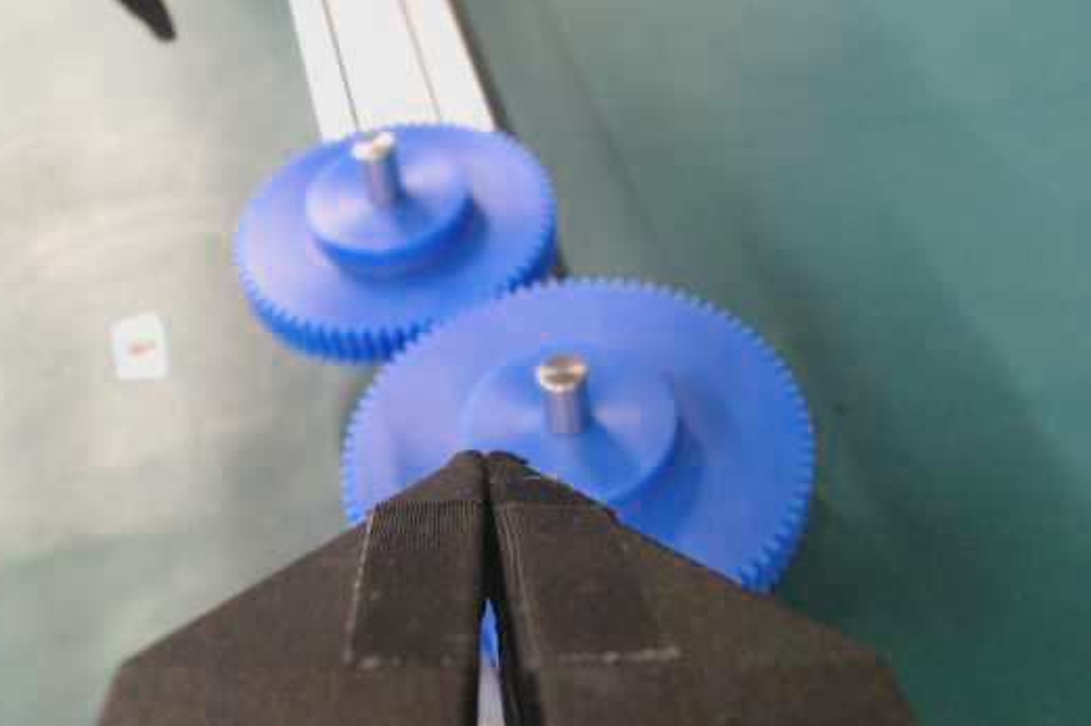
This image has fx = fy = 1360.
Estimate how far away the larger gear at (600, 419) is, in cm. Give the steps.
Actual size ~ 12.1 cm
Endpoints: (374, 382), (812, 454)
Size in the image = sqrt((812 - 374)**2 + (454 - 382)**2) = 444 px
Distance from the camera = focal length * actual size / size in the image = 1360 * 12.1 / 444 = 37.1 cm
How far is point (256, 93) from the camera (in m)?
0.57
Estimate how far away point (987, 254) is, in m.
0.44
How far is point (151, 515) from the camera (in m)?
0.43
